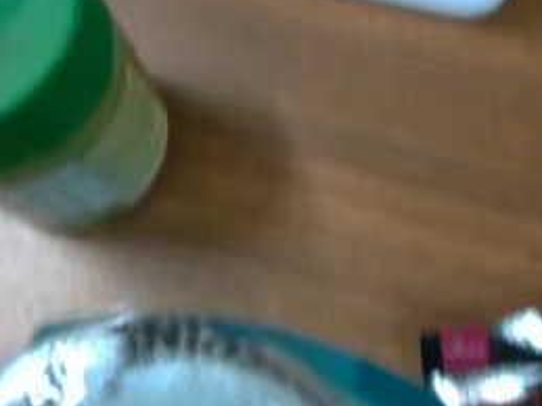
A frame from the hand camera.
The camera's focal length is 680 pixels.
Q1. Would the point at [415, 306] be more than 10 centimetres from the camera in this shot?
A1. Yes.

